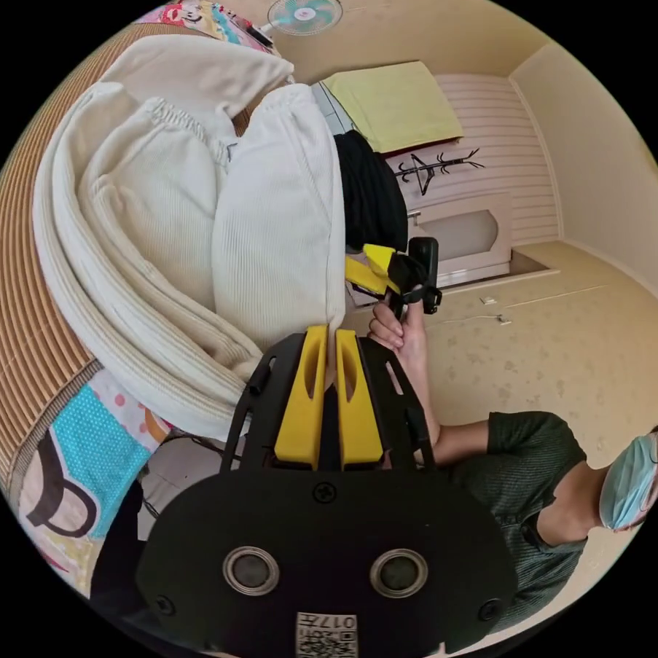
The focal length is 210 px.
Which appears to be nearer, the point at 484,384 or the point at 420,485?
the point at 420,485

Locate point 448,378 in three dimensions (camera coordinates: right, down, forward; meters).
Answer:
(0.559, 0.230, 0.852)

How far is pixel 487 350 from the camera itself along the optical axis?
34.22 inches

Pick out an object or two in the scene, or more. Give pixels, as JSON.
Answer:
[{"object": "white pants", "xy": [200, 223]}]

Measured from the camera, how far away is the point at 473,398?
70.1cm

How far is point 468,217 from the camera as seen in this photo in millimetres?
1726

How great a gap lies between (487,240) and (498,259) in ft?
0.979

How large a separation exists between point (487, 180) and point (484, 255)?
34.48 inches

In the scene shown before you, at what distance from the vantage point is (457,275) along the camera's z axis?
2.131 metres

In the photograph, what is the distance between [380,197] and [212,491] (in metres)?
0.611

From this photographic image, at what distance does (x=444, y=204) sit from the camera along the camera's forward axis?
5.641 ft

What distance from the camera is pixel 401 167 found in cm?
160.0

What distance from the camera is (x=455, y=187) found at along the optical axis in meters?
1.603

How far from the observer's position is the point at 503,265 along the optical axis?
1.911 m

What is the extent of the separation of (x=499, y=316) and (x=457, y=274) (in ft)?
4.327

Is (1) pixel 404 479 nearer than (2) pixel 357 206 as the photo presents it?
Yes

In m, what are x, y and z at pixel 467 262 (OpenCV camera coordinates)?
(1.613, -0.785, 2.017)

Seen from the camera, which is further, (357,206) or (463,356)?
(463,356)
